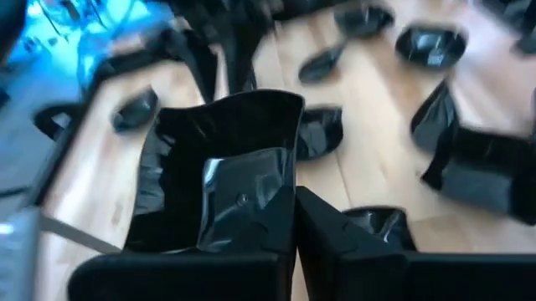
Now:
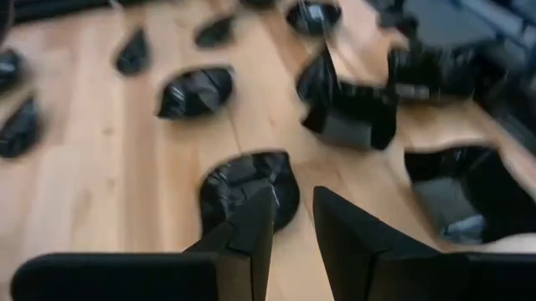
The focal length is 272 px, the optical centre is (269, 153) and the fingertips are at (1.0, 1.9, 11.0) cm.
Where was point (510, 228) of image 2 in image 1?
out of view
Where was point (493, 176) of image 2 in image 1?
out of view
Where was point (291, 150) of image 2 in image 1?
[407, 205]
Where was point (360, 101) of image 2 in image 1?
[493, 155]
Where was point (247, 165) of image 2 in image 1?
[360, 221]
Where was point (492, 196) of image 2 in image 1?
out of view
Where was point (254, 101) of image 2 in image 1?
[362, 145]
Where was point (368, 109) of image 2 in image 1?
[503, 166]
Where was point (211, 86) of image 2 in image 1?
[321, 131]
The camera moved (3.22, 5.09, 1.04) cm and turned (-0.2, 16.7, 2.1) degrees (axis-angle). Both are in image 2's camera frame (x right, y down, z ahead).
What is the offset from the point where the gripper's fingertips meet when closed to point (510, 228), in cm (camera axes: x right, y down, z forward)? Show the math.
Match in image 1: out of view, so can't triangulate
Estimated depth: about 20.2 cm
Right of the camera: about 18.1 cm
Down from the camera: about 5.7 cm
From the fingertips = (right, down, depth) - fingertips = (18.1, 5.7, 20.2) - (1.0, 1.9, 11.0) = (17.1, 3.8, 9.2) cm
Between the fingers? no
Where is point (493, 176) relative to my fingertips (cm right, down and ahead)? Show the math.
Match in image 1: out of view, so can't triangulate
Estimated depth: about 23.4 cm
Right of the camera: about 19.5 cm
Down from the camera: about 2.1 cm
From the fingertips = (right, down, depth) - fingertips = (19.5, 2.1, 23.4) - (1.0, 1.9, 11.0) = (18.5, 0.2, 12.4) cm
Between the fingers? no
